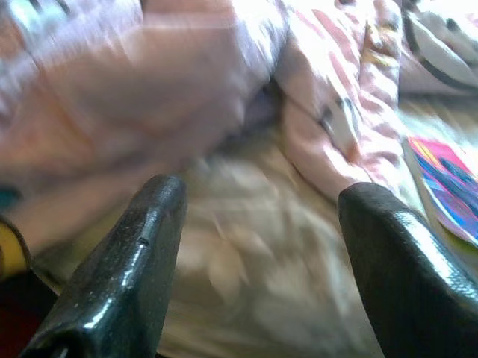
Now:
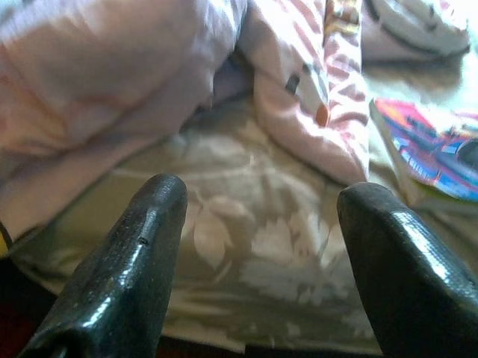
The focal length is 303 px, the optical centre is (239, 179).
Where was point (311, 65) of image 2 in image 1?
[345, 99]
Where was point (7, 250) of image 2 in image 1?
[25, 260]
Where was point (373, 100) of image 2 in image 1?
[406, 138]
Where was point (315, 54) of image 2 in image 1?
[349, 87]
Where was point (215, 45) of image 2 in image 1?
[249, 76]
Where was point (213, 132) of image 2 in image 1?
[239, 160]
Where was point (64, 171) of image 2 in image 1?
[88, 189]
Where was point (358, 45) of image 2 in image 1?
[394, 79]
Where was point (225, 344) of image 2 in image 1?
out of view
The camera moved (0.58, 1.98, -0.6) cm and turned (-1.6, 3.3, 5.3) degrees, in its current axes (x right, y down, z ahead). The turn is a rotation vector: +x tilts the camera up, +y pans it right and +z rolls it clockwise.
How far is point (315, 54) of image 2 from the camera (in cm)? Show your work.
Same point in image 1: (349, 87)
Lens distortion: small
Corrected for the turn = (349, 87) rotated by (1.6, -3.3, -5.3) degrees = (321, 71)
Disparity in y = 71 - 54 = 17 px
Pixels from centre = 71 - 179 = -108 px
Depth = (focal length · move down - pixels from centre · move ahead) / disparity = (303 · 1.98 - (-108) · (-0.6)) / 17 = (599.94 - 64.8) / 17 = 535.14 / 17 = 31.5 cm
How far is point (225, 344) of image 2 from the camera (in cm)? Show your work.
Same point in image 1: out of view, so can't triangulate
Depth by eye ≈ 37.4 cm
